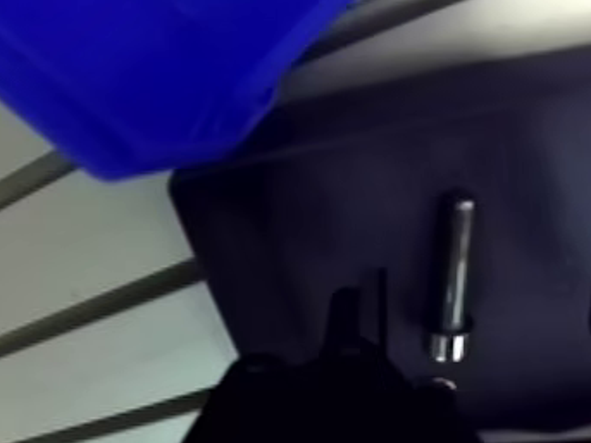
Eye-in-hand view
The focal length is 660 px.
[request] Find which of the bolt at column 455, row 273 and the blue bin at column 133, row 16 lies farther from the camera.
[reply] The bolt.
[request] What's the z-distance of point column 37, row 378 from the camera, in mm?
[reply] Roughly 236 millimetres.
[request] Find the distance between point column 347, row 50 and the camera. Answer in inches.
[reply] Roughly 6.6 inches.
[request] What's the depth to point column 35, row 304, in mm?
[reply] Roughly 217 millimetres.
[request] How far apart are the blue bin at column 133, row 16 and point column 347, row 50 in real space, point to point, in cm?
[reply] Roughly 5.6 centimetres.
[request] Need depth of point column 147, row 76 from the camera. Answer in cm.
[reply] Roughly 12.5 centimetres.
